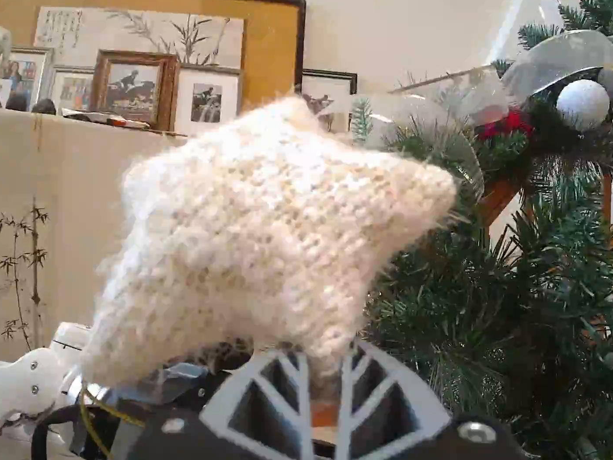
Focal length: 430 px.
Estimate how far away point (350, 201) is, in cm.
12.0
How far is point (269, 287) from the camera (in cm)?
11.6
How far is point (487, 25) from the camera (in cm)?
202.8
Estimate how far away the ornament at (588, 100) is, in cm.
56.2
